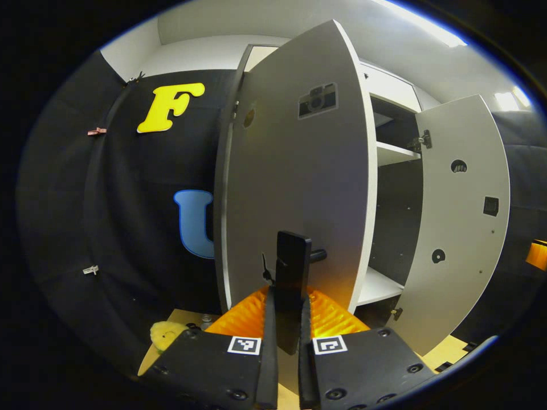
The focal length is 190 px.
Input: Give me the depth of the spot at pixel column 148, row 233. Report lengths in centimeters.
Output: about 58.5 centimetres
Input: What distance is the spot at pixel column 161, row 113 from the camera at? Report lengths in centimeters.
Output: about 57.8 centimetres
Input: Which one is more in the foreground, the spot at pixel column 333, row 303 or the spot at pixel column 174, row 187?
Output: the spot at pixel column 333, row 303
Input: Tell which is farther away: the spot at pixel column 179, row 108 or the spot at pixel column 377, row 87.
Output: the spot at pixel column 179, row 108
